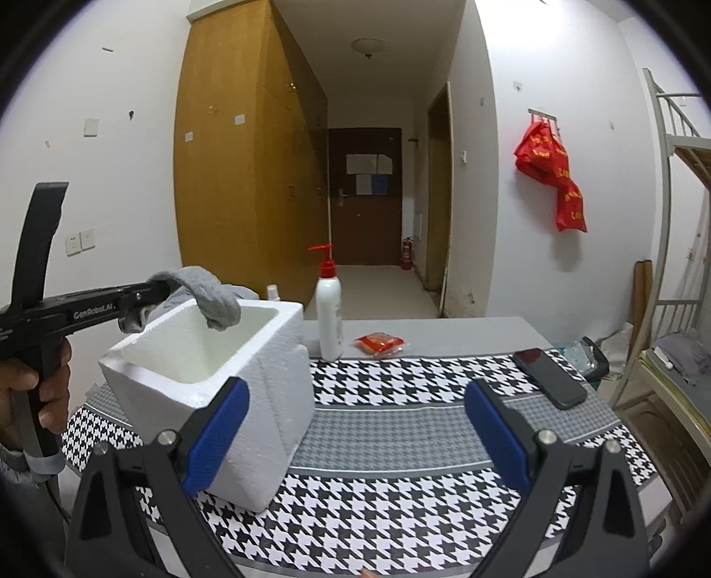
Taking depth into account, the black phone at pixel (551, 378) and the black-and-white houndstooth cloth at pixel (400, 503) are 33.0 centimeters apart.
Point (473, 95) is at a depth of 120.4 centimeters.
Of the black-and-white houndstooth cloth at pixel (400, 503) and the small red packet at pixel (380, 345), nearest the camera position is the black-and-white houndstooth cloth.
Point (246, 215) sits 137.5 centimeters from the camera.
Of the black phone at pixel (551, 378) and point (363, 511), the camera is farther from the black phone at pixel (551, 378).
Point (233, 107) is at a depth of 113.0 centimeters.
